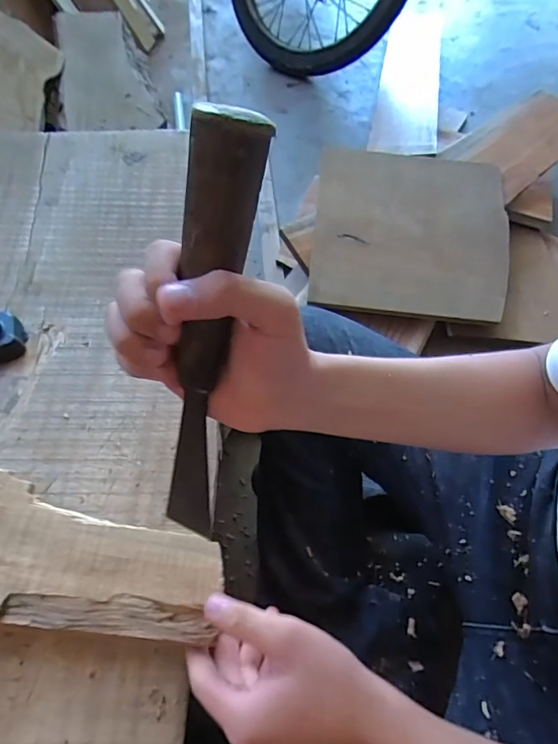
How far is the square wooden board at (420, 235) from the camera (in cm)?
85.2
